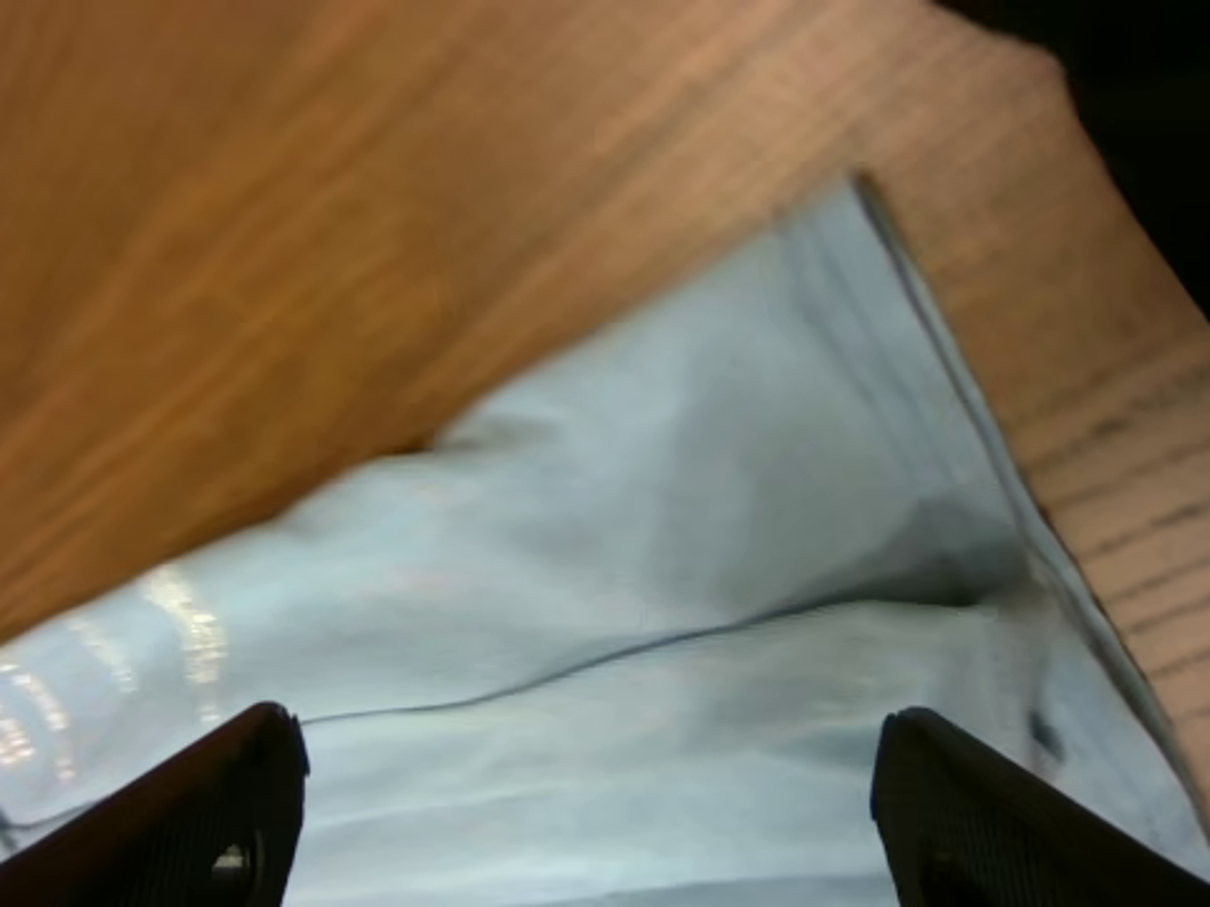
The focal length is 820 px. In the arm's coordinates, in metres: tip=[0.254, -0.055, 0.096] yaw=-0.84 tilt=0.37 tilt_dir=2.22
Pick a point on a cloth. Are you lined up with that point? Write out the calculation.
Cloth: pixel (591, 626)
Going straight down, the gripper lands at: (760, 434)
Offset right in the picture ≈ -0.042 m
Offset up in the picture ≈ -0.063 m
Picture right, in the arm's axes = (cos(yaw), sin(yaw)) = (cos(-0.84), sin(-0.84)) = (0.667, -0.745)
Picture up, in the arm's axes = (-sin(yaw), cos(yaw)) = (0.745, 0.667)
Move = offset right × picture right + offset up × picture up = -0.042 × (0.667, -0.745) + (-0.063) × (0.745, 0.667) = (-0.075, -0.011) m
New position = tip + move = (0.254, -0.055) + (-0.075, -0.011) = (0.179, -0.066) m
Distance to move = √((-0.075)² + (-0.011)²) = 0.076 m
Lined up (within 0.02 m)? 0.076 ≥ 0.02, so no
